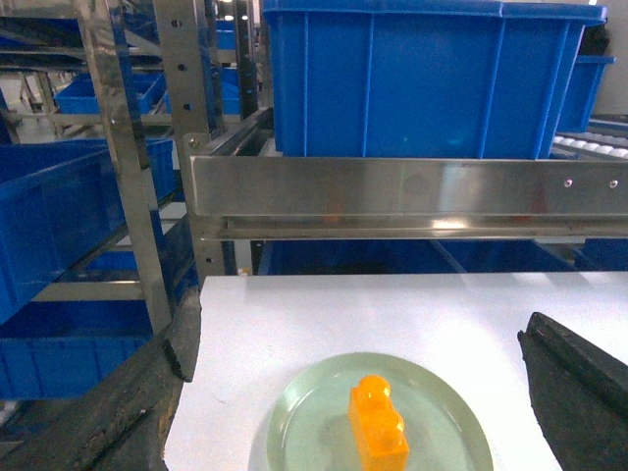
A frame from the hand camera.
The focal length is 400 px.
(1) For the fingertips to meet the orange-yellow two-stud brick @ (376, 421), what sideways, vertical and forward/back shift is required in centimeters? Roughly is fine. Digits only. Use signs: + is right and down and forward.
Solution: +3, +20, +11
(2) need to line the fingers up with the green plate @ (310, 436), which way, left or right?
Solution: left
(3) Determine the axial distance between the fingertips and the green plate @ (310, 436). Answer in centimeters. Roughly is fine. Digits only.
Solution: 13
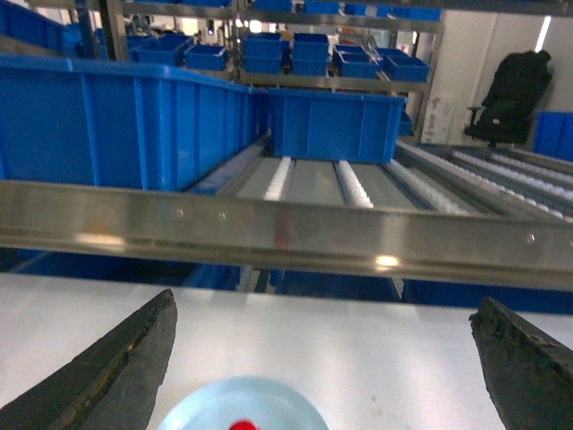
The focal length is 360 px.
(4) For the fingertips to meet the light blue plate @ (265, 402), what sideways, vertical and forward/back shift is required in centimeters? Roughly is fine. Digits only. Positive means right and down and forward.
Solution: -4, +31, +17
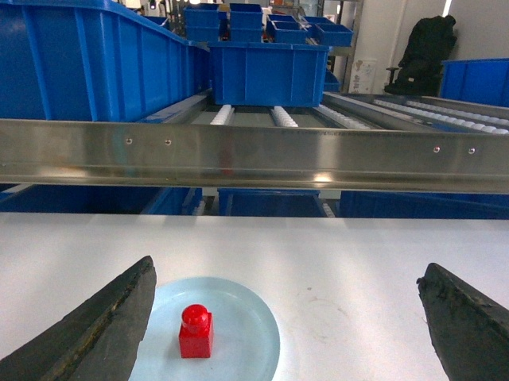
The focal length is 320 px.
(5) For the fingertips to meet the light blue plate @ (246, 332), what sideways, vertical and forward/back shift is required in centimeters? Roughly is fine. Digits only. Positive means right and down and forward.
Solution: -3, +25, +16
